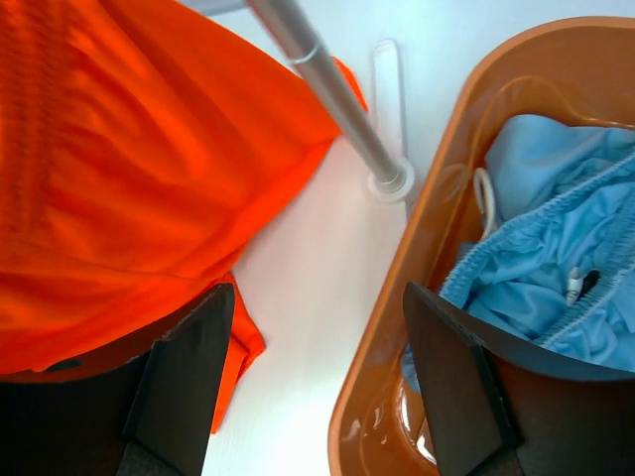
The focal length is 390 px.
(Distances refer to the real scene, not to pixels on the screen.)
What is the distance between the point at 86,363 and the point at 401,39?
536mm

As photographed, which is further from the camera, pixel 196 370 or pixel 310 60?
pixel 310 60

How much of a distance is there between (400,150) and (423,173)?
1.47 inches

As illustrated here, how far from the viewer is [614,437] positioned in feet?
0.16

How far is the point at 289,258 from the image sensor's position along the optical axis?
48.7 cm

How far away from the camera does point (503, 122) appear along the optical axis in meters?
0.35

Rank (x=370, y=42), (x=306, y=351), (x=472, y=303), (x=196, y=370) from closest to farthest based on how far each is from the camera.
(x=196, y=370) < (x=472, y=303) < (x=306, y=351) < (x=370, y=42)

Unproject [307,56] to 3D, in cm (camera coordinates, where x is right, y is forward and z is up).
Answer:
(-0.9, 22.9, 11.0)

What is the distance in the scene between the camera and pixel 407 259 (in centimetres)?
28.0

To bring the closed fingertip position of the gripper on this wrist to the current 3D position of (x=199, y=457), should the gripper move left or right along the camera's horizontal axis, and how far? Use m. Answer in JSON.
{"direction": "left", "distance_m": 0.033}

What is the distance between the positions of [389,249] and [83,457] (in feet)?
1.31

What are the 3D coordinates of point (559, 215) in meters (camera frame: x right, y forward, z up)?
(0.199, 0.324, 0.022)

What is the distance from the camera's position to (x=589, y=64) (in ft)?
0.96

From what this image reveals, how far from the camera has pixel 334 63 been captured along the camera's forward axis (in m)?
0.25

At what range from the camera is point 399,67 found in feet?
1.58

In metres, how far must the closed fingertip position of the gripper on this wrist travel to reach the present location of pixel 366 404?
0.19

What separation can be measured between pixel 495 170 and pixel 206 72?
262 mm

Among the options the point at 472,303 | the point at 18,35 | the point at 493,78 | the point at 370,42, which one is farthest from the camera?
the point at 370,42

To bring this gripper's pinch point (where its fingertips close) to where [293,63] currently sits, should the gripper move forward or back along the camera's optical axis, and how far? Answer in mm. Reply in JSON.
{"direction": "forward", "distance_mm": 87}

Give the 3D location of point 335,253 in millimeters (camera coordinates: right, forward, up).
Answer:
(17, 466, -13)

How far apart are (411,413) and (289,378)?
148mm

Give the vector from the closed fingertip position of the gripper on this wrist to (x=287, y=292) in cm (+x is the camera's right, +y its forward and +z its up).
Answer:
(-4.0, 32.9, -4.2)

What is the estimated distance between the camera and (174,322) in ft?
0.34

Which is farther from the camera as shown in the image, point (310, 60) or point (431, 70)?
point (431, 70)

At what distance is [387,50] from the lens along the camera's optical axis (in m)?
0.48

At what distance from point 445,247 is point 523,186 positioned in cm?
8.8
